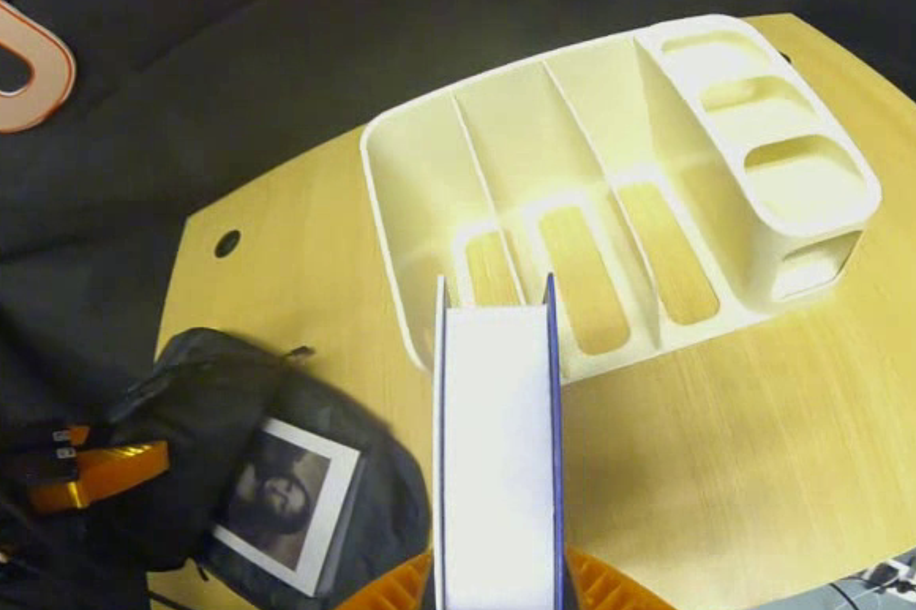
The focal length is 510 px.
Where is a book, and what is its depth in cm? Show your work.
Position in the image: (499, 463)
Edge pixels: (433, 530), (563, 530)
Size in pixels = 563 - 433 = 130 px
Physical size ~ 3.7 cm
Depth = focal length * physical size / size in pixels = 510 * 3.7 / 130 = 14.5 cm
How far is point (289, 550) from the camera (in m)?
0.422
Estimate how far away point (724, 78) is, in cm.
29.7
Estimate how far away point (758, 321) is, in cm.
38.0
